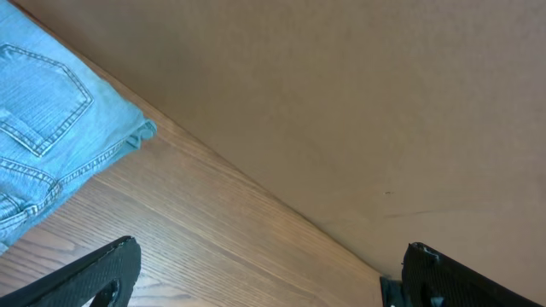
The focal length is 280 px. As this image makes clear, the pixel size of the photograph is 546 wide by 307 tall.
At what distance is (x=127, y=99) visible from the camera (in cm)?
48.0

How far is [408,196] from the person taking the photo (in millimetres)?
497

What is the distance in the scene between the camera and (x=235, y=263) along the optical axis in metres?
0.523

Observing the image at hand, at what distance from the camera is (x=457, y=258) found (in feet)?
2.095

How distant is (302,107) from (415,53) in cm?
15.7

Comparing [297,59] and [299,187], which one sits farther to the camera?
[299,187]

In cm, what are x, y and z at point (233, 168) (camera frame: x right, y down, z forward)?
(-8.7, 2.9, 59.2)

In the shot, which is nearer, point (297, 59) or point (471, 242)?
point (297, 59)

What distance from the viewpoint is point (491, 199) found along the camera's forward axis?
1.444 feet

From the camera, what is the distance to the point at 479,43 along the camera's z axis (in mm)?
267

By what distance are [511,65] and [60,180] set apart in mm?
524

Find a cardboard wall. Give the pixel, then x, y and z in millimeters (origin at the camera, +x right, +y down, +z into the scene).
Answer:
[342, 101], at (91, -70, 369)

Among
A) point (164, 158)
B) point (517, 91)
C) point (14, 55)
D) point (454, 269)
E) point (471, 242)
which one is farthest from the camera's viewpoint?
point (471, 242)

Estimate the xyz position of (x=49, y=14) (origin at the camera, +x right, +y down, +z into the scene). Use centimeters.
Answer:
(-33.1, -20.7, 40.3)

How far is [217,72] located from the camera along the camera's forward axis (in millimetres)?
392

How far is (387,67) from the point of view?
313 mm

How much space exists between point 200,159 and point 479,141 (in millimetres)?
452

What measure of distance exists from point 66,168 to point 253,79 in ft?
0.884
